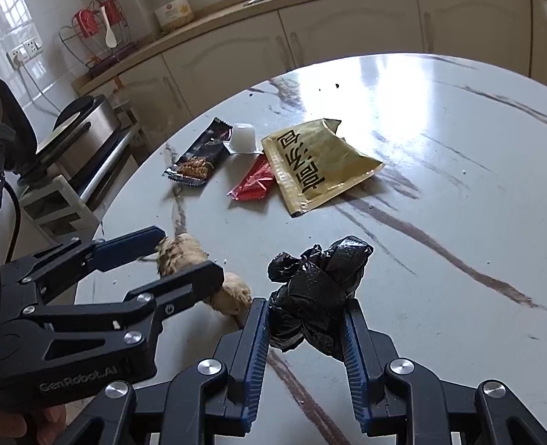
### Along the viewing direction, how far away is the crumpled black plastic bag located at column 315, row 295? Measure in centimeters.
I'd estimate 11 cm.

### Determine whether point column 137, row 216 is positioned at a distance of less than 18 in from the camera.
yes

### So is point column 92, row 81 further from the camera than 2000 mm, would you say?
no

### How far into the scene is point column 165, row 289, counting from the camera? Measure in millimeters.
Approximately 134 mm.

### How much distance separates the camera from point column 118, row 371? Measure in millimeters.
Looks like 94 mm.

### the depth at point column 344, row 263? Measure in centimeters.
Looks like 11 cm.

